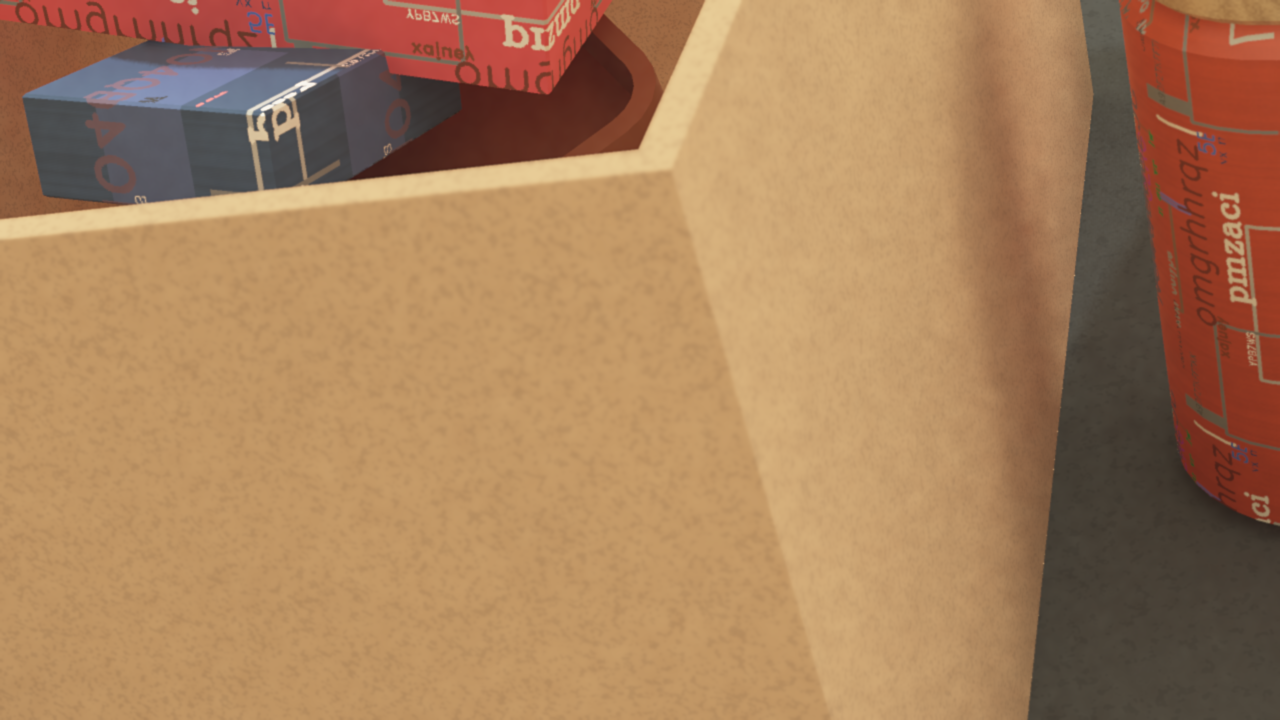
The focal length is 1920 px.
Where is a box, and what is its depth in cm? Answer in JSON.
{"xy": [224, 121], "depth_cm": 45.8}
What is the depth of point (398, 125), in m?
0.507
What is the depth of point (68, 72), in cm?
59.9
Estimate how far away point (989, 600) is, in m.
0.397
